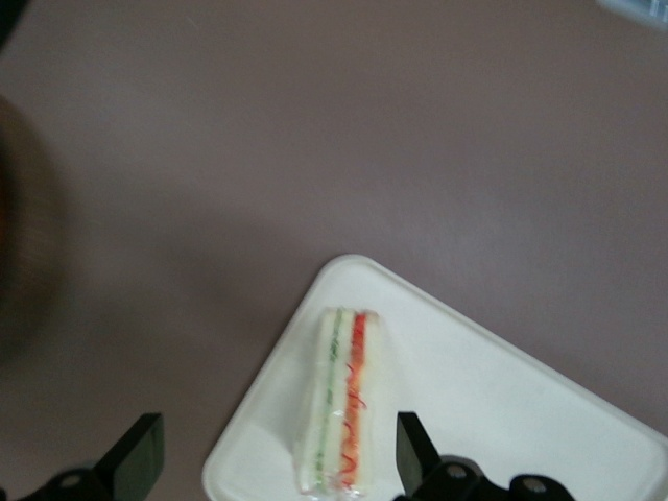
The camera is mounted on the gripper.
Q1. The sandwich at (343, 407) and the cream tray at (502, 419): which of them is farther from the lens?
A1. The cream tray.

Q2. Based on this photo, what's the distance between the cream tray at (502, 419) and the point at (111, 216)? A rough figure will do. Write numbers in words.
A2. Forty centimetres.

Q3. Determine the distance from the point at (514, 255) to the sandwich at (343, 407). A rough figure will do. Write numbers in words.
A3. Twenty centimetres.

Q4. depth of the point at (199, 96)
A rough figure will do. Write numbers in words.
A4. Thirty-six centimetres.

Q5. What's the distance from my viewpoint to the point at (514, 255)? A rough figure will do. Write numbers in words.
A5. Thirty-six centimetres.

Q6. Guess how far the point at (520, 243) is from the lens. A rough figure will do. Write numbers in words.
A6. Thirty-six centimetres.

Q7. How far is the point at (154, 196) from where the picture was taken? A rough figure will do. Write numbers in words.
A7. Thirty-six centimetres.

